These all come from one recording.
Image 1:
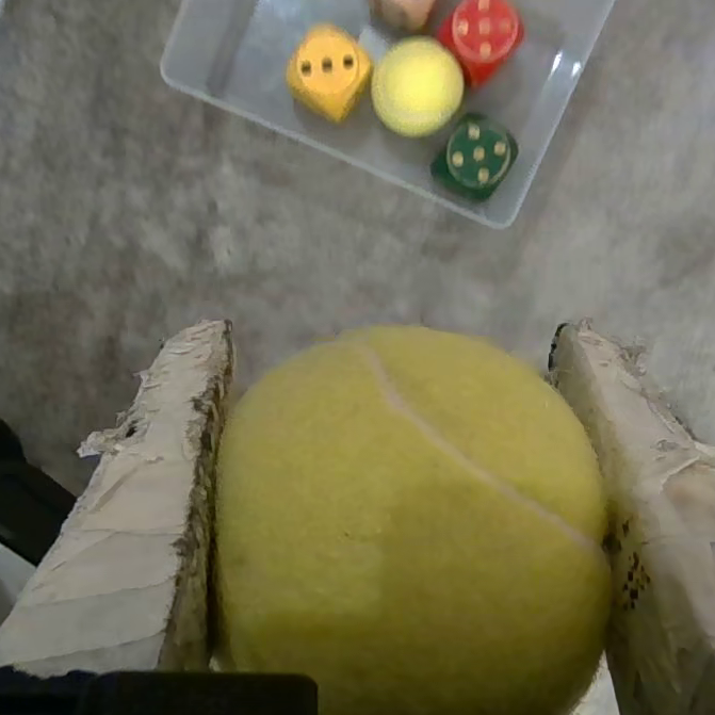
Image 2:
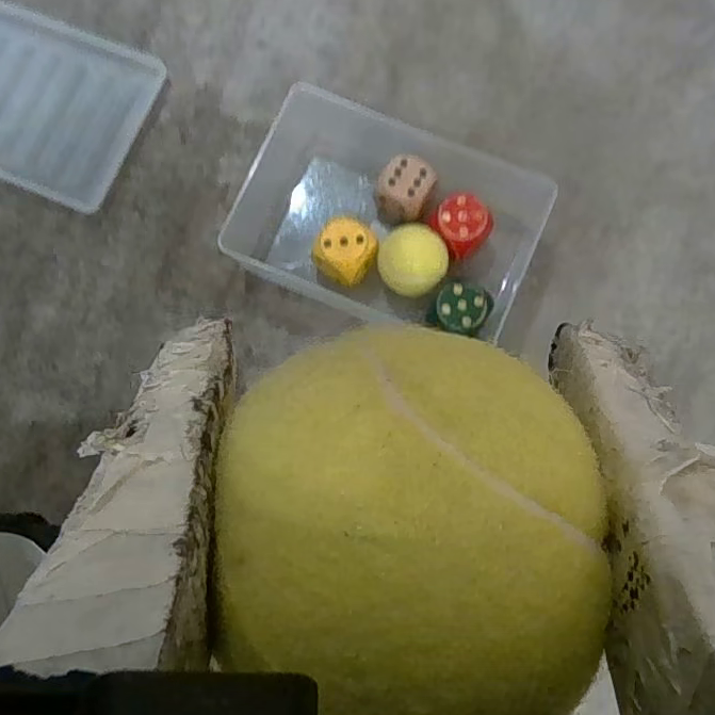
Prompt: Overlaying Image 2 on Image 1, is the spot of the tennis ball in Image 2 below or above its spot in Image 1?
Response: below

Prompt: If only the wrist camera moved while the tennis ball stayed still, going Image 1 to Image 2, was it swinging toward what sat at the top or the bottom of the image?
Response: the top

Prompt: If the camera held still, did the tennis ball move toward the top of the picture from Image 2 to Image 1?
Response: yes

